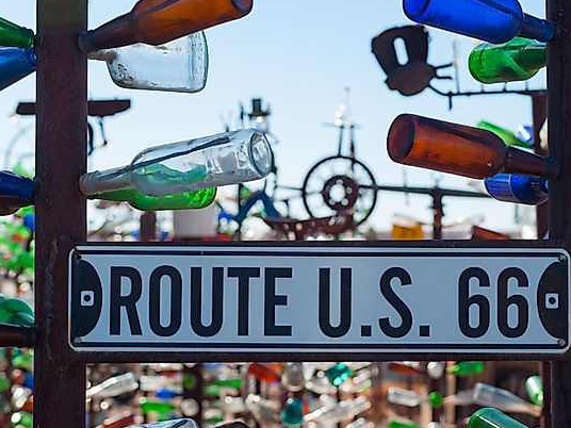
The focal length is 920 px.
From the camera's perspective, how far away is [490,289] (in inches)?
57.1

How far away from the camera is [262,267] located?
4.77 feet

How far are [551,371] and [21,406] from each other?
7.90 meters

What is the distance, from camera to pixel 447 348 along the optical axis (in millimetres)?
1431

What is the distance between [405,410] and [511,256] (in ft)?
44.7

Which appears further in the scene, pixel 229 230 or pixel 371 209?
pixel 229 230

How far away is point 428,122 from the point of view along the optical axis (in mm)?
1367

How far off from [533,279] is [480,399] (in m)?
4.77

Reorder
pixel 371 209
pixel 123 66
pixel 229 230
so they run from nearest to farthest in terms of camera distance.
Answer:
pixel 123 66 < pixel 371 209 < pixel 229 230

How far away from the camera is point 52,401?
1479 millimetres

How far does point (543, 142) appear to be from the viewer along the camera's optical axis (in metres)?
4.53

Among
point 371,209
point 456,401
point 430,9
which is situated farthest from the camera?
point 456,401

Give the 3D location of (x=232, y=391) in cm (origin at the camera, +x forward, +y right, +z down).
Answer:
(1209, -69, 233)

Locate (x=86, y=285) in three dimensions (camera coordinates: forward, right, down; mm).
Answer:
(1450, -311, 113)

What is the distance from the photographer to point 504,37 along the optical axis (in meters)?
1.44

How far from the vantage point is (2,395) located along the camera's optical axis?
1051cm

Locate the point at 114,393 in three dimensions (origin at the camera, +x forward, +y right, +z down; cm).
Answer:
(730, -135, 142)

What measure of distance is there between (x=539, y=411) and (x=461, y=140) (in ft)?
17.6

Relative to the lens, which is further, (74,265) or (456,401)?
(456,401)

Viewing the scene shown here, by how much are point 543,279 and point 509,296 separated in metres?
0.06

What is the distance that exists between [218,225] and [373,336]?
26.1 feet

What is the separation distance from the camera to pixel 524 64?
172 cm

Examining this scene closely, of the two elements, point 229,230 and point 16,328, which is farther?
point 229,230
